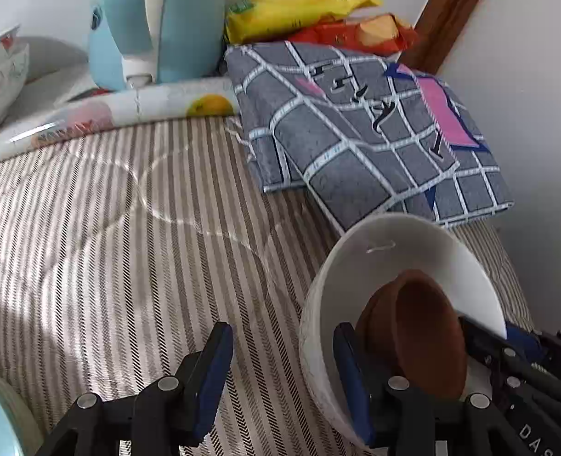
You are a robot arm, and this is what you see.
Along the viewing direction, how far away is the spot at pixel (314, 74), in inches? 8.0 in.
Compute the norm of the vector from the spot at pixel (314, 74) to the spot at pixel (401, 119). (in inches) 3.5 in.
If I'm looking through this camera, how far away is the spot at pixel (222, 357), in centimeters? 9.4 cm.
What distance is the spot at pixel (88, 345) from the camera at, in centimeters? 11.9 cm.
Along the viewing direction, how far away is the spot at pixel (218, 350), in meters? 0.093 m.
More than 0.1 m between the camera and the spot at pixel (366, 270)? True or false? True.
